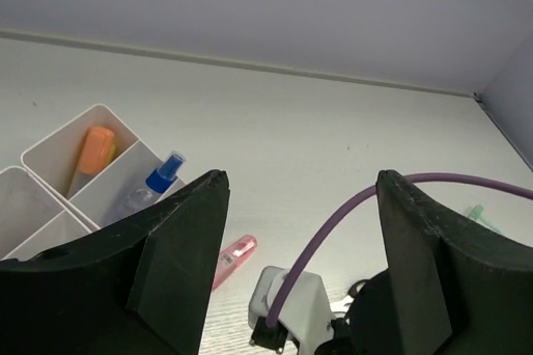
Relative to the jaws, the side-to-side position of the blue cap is 14.4 cm left.
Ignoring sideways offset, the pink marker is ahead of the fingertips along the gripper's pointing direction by 10.1 cm.
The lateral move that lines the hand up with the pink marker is 8.8 cm left.
